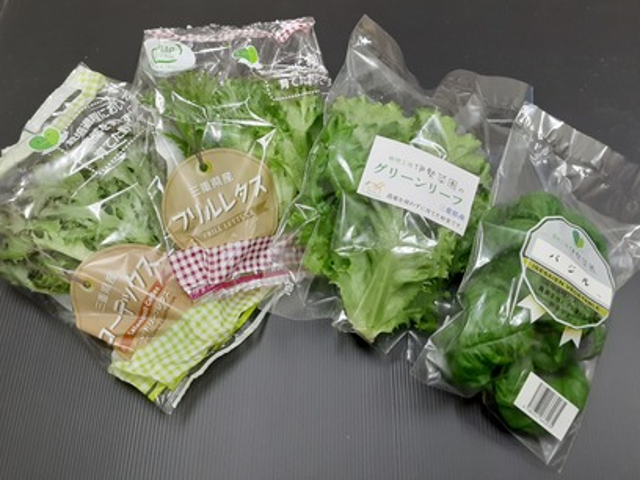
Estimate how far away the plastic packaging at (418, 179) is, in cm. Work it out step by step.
Opposite edges: (387, 33), (274, 315)
Actual size ≈ 28.6 cm
Size in the image = sqrt((387 - 274)^2 + (315 - 33)^2) = 304 px
Focal length ≈ 590 px
Depth = focal length * actual size / size in the image = 590 * 28.6 / 304 = 55.5 cm
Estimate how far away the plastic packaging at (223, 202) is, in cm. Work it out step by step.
Opposite edges: (213, 26), (182, 390)
Actual size ≈ 34.9 cm
Size in the image = sqrt((213 - 182)^2 + (390 - 26)^2) = 365 px
Depth = focal length * actual size / size in the image = 590 * 34.9 / 365 = 56.4 cm
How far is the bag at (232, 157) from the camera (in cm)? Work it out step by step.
Opposite edges: (207, 25), (207, 266)
Actual size ≈ 22.9 cm
Size in the image = 266 - 25 = 241 px
Depth = focal length * actual size / size in the image = 590 * 22.9 / 241 = 56.1 cm
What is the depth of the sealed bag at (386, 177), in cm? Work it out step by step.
Opposite edges: (390, 36), (280, 317)
Actual size ≈ 28.5 cm
Size in the image = sqrt((390 - 280)^2 + (317 - 36)^2) = 302 px
Depth = focal length * actual size / size in the image = 590 * 28.5 / 302 = 55.7 cm
